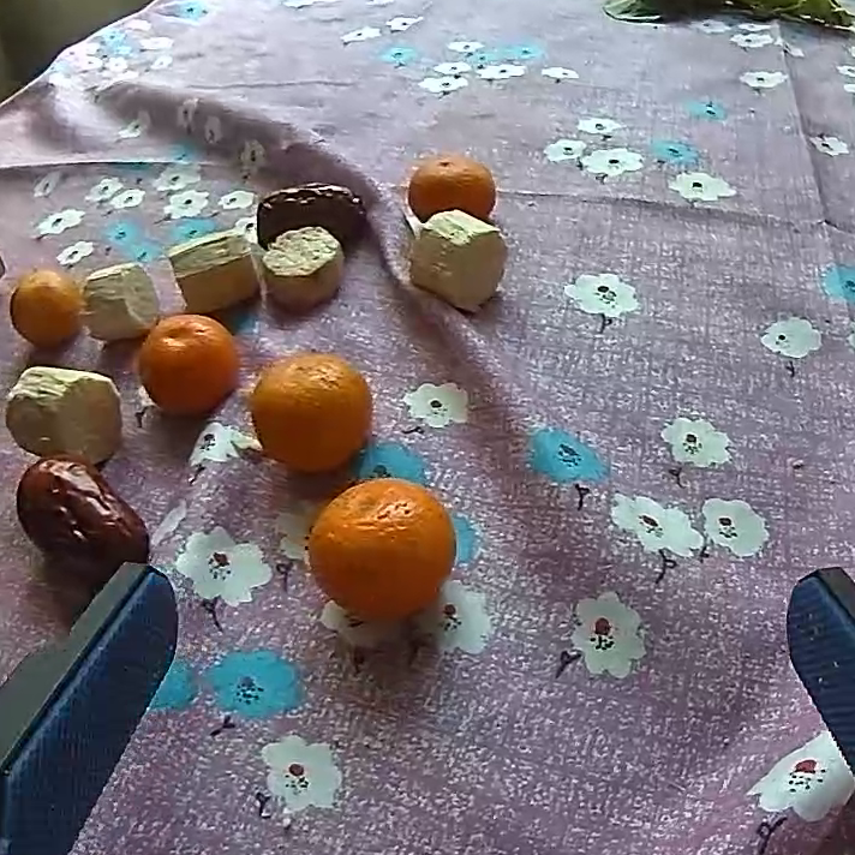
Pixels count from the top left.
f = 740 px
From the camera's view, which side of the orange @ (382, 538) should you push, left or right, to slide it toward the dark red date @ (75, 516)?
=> Right.
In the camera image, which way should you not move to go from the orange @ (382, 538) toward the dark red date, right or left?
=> Right.
